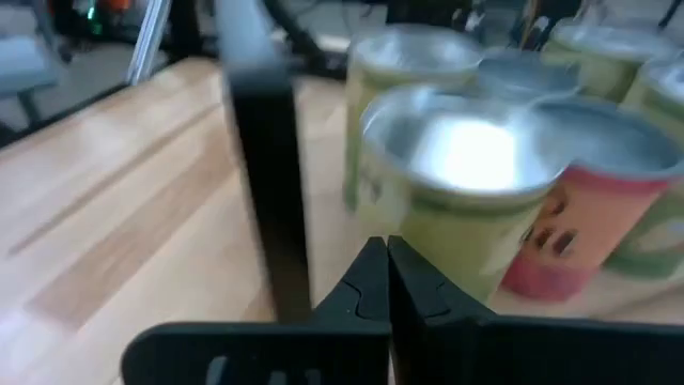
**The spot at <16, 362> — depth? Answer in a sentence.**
From the lens, the spot at <16, 362> is about 0.192 metres away.

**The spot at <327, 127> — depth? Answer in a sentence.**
From the lens, the spot at <327, 127> is about 0.401 metres away.

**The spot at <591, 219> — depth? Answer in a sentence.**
From the lens, the spot at <591, 219> is about 0.140 metres away.

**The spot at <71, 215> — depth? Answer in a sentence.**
From the lens, the spot at <71, 215> is about 0.282 metres away.

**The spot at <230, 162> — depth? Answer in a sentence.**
From the lens, the spot at <230, 162> is about 0.345 metres away.

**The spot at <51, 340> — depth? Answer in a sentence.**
From the lens, the spot at <51, 340> is about 0.202 metres away.

